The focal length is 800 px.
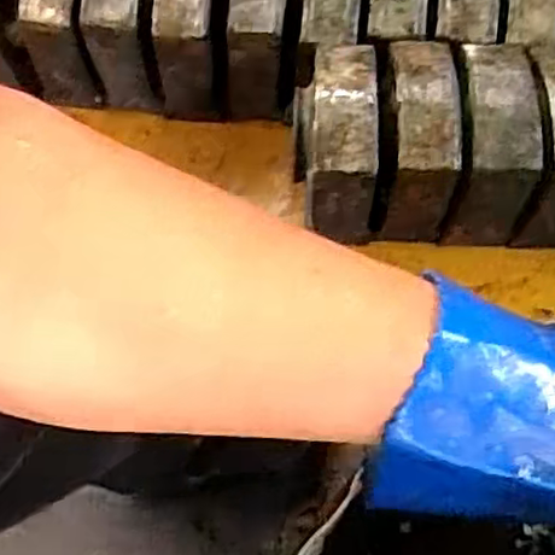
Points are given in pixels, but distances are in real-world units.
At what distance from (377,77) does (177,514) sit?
474 millimetres

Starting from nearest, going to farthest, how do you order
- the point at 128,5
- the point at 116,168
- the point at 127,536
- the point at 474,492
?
the point at 116,168, the point at 474,492, the point at 127,536, the point at 128,5

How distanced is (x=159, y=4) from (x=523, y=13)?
0.393 metres

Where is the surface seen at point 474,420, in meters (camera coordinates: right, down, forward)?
(0.068, 0.049, 0.282)

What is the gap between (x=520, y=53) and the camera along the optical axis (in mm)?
826

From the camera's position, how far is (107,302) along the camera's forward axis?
0.757 ft

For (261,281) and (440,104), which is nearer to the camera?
(261,281)

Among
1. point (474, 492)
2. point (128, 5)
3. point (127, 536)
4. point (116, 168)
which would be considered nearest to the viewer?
point (116, 168)

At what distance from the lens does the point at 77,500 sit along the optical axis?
2.544 ft

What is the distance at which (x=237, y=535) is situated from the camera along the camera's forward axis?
76.4 cm

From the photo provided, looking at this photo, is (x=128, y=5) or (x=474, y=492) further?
(x=128, y=5)

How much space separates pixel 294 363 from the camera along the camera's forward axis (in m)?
0.260

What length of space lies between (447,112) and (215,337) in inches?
23.70

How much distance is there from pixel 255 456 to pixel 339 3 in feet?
1.605

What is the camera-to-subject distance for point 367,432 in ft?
0.927

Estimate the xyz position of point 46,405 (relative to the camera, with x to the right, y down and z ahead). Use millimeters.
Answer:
(-73, 40, 252)

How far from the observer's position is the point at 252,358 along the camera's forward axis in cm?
25.5

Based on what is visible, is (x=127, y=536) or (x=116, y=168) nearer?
(x=116, y=168)

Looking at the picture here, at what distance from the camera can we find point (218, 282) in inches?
9.64

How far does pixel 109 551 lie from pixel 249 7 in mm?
572

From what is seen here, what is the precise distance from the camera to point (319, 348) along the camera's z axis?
25.8 centimetres

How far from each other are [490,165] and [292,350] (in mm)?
569

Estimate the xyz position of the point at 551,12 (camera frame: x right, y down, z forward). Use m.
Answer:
(0.293, -0.284, 0.849)
